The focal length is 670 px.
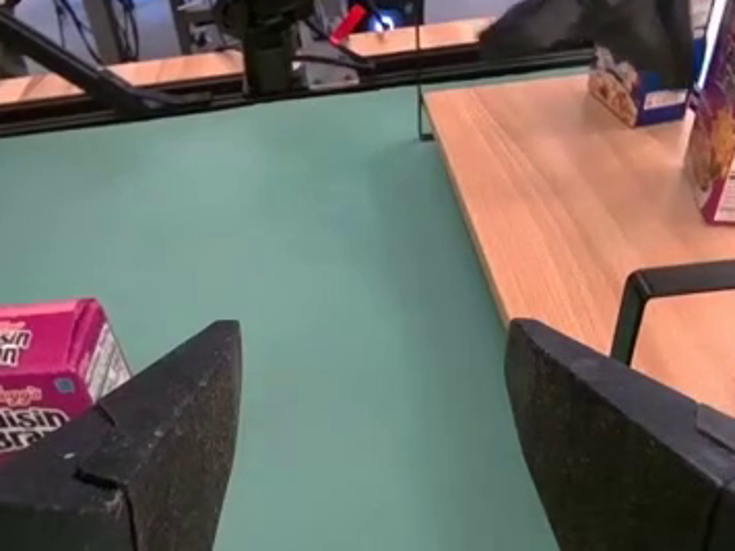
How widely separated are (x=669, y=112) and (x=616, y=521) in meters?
0.490

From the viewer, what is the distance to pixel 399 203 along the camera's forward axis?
53.4cm

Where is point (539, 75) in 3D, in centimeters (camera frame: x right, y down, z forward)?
(17.0, -19.9, 66.4)

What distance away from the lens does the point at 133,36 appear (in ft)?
5.689

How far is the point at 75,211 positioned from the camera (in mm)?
555

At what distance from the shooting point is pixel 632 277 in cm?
19.7

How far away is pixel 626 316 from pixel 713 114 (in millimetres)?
264

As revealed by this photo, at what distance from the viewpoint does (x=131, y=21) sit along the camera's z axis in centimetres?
170.9

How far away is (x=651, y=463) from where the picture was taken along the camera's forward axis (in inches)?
2.88

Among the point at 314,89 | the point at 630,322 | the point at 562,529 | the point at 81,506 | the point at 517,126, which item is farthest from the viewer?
the point at 314,89

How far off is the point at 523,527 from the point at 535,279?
0.449 feet

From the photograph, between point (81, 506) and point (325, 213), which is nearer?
point (81, 506)

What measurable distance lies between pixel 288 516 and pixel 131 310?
7.80 inches

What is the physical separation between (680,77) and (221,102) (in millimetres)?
430

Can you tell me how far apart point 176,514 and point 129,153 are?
60.3cm

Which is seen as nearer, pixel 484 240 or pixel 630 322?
pixel 630 322

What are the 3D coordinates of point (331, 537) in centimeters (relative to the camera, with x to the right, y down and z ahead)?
(-1.8, 12.6, 33.0)

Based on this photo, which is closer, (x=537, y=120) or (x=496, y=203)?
(x=496, y=203)

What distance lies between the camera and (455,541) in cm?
32.5

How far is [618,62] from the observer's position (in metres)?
0.504

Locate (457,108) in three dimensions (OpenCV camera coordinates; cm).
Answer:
(7.4, -14.0, 55.7)

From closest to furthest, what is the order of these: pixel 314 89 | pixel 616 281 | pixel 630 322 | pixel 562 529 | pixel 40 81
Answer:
pixel 562 529
pixel 630 322
pixel 616 281
pixel 314 89
pixel 40 81

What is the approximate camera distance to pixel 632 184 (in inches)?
18.01
